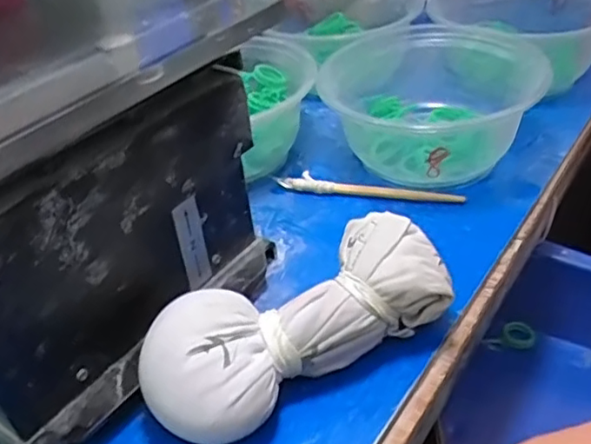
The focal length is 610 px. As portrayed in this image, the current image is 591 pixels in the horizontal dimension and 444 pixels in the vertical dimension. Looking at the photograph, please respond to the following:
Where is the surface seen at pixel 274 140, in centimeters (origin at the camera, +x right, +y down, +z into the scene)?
(-1.4, -5.2, 39.1)

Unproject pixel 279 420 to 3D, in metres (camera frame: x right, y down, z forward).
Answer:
(-0.007, 0.085, 0.261)

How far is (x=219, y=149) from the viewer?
0.28 meters

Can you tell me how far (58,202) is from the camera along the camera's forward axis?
21.9cm

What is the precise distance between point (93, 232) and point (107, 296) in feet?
0.12

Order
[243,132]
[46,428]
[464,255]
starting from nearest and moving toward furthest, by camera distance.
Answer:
1. [46,428]
2. [243,132]
3. [464,255]

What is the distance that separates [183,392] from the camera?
0.24 m

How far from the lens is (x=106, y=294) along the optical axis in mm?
258

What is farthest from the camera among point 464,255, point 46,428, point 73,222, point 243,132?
point 464,255

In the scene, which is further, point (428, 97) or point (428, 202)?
point (428, 97)

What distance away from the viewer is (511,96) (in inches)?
16.19

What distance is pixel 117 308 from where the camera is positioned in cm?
26.7

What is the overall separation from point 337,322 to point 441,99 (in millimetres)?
246

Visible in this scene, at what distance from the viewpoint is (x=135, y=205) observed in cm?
24.9

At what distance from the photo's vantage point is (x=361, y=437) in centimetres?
25.5

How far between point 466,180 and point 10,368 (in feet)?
0.87

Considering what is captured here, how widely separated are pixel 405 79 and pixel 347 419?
0.27m

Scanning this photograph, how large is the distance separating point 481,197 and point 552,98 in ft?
0.42

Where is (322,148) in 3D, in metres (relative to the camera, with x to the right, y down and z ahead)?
(0.019, -0.052, 0.432)

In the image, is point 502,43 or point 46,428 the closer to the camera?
point 46,428

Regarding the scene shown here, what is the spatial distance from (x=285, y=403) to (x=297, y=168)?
0.19 metres

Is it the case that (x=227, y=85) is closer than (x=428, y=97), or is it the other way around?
(x=227, y=85)

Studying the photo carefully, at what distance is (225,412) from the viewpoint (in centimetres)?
23.6
